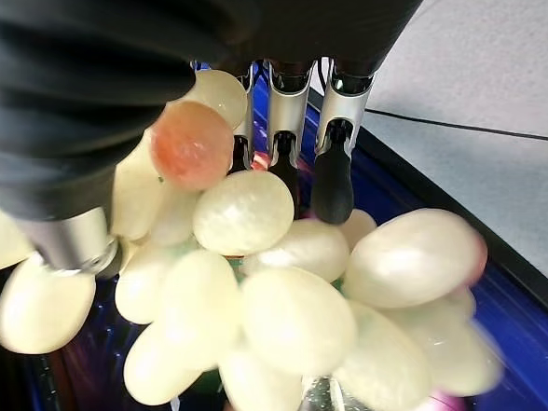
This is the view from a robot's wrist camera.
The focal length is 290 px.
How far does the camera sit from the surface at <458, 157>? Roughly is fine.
50 centimetres
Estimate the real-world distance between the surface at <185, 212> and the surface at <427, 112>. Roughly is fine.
56 centimetres
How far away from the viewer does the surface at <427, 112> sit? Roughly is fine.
54 centimetres
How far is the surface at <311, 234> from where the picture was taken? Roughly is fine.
9 centimetres
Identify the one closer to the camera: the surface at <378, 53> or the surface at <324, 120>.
the surface at <378, 53>
